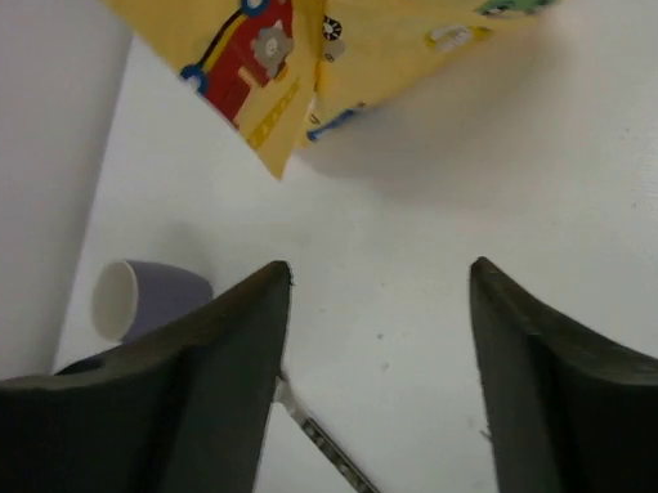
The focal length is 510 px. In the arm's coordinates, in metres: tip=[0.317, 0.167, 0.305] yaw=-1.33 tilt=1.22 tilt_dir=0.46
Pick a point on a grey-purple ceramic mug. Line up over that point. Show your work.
Grey-purple ceramic mug: at (141, 296)
Where the gripper would land: (586, 319)
Offset right in the picture ~ -0.392 m
Offset up in the picture ~ 0.032 m
Picture right, in the arm's axes = (cos(yaw), sin(yaw)) = (cos(-1.33), sin(-1.33)) = (0.238, -0.971)
Picture up, in the arm's axes = (-sin(yaw), cos(yaw)) = (0.971, 0.238)
Move = offset right * picture right + offset up * picture up = -0.392 * (0.238, -0.971) + 0.032 * (0.971, 0.238) = (-0.062, 0.388) m
New position = tip + move = (0.317, 0.167) + (-0.062, 0.388) = (0.255, 0.555) m
Length of the move = sqrt((-0.062)**2 + 0.388**2) = 0.393 m
Lined up before moving (within 0.02 m)? 0.393 >= 0.02, so no
